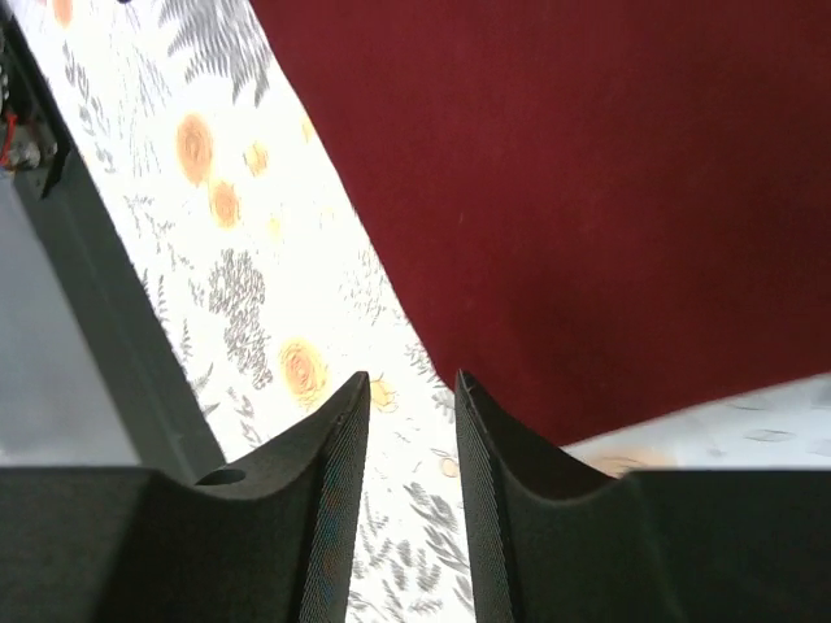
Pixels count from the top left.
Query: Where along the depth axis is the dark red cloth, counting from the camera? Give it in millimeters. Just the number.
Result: 168
